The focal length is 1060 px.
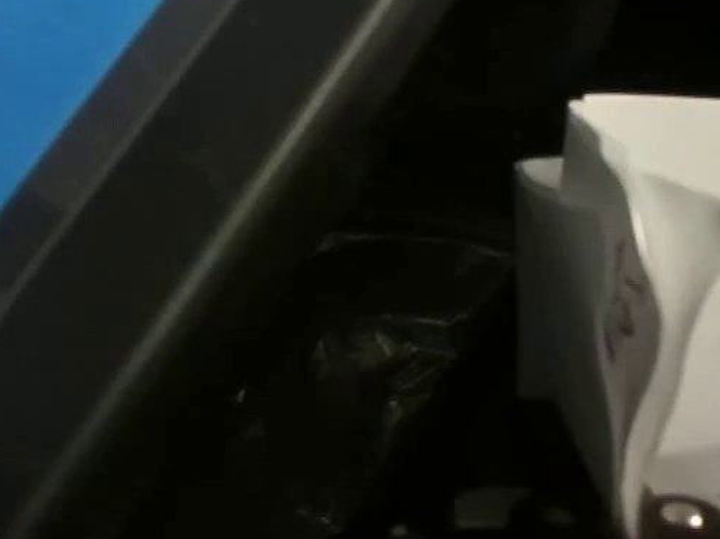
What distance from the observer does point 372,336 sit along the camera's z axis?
1.658 feet

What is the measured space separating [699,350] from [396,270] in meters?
0.388

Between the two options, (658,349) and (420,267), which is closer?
(658,349)

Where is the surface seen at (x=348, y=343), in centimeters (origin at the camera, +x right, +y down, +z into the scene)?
(-0.5, 3.6, 50.4)

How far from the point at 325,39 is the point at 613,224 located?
0.136 feet

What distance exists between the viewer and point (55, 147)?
0.119 m

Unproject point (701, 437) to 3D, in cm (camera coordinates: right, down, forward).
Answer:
(4.3, 2.1, 13.1)

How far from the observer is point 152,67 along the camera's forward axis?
0.399 feet

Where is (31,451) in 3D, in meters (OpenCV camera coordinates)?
(-0.034, 0.019, 0.110)

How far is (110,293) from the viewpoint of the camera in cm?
11.4

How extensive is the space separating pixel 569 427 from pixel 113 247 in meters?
0.070

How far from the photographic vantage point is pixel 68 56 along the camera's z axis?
122 mm

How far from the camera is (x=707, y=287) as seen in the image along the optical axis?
0.125 meters

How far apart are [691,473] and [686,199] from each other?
0.034 meters

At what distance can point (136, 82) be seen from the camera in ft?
0.397

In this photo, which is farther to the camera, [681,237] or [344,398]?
[344,398]

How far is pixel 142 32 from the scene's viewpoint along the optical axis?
0.404 feet

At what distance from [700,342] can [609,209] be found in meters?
0.019

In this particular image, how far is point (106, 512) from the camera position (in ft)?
0.384
